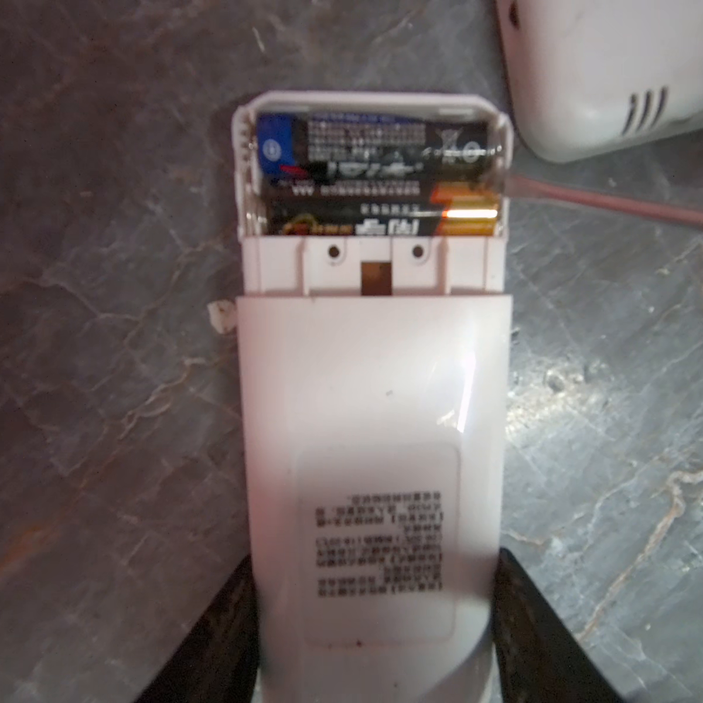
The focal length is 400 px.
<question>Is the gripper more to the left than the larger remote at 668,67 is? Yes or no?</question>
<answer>Yes</answer>
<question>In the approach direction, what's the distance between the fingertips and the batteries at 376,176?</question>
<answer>1.8 centimetres</answer>
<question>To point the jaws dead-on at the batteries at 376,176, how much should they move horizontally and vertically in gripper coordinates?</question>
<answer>Right by 0.1 centimetres; up by 8.2 centimetres</answer>
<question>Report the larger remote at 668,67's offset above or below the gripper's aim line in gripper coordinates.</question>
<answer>Up by 9.8 centimetres</answer>
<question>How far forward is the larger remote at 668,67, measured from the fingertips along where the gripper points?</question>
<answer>2.3 centimetres</answer>
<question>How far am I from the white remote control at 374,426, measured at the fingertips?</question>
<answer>4.1 centimetres</answer>
